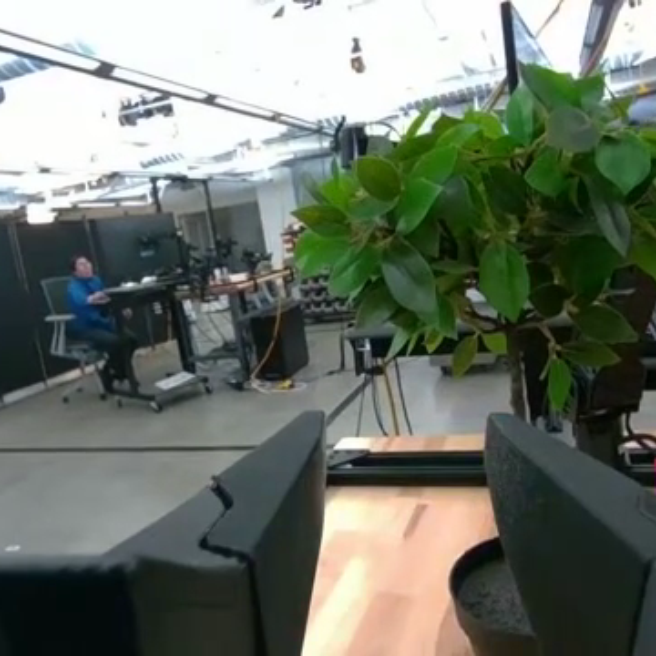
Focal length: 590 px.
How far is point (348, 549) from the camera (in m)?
0.748
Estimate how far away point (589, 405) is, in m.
0.782
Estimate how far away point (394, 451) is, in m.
1.027
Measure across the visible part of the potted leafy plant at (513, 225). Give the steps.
Real size ≈ 17.6 cm
Endpoints: (412, 126), (630, 339)
Apparent size = √((630 - 412)² + (339 - 126)²) = 305 px
